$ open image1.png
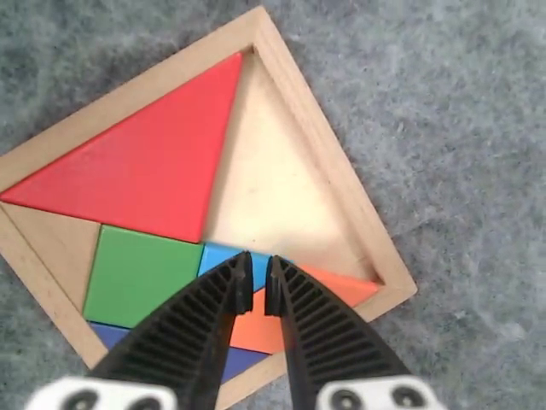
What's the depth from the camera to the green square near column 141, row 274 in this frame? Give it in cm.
13.9

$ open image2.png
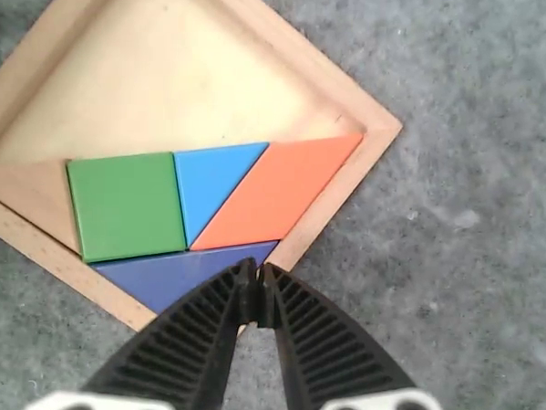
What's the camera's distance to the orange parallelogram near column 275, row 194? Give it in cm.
15.3

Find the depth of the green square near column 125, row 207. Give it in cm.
15.2

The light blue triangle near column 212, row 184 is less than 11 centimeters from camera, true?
No.

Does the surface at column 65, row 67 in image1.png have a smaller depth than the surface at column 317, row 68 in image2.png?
Yes.

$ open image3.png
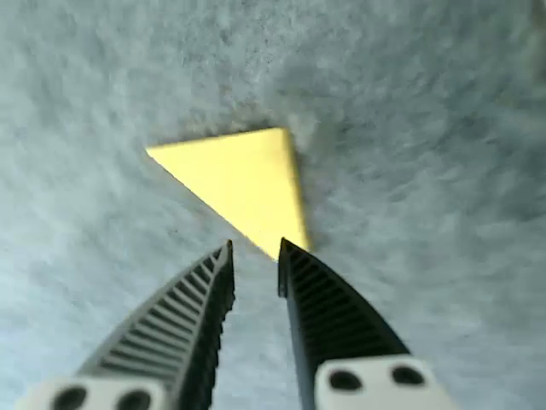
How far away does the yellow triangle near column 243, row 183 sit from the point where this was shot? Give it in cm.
17.5

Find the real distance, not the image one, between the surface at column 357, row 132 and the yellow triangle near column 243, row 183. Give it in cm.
5.5

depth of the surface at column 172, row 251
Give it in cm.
20.2

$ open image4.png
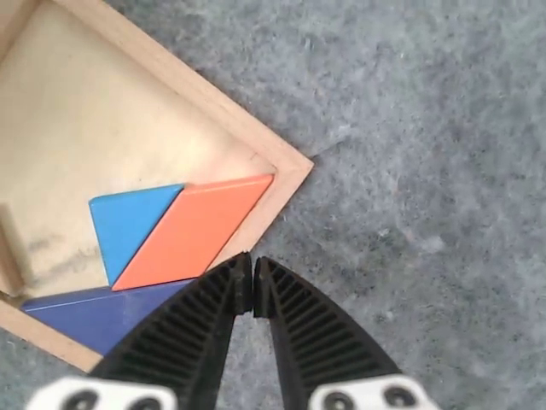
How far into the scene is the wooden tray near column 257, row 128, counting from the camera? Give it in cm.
14.7

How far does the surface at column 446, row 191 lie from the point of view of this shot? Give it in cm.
16.8

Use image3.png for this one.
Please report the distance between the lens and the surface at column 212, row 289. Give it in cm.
10.3

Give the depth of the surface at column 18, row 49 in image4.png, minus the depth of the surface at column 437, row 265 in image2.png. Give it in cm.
-3.5

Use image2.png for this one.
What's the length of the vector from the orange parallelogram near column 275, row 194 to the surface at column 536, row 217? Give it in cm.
11.2

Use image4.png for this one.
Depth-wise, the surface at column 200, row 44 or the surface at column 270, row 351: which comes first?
surface at column 200, row 44

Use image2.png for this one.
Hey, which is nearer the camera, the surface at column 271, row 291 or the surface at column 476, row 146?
surface at column 271, row 291

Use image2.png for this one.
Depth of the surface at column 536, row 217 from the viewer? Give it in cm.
17.0

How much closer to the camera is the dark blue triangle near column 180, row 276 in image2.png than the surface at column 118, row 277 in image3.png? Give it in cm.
6.6

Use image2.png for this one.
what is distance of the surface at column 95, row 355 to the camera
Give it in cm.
16.1

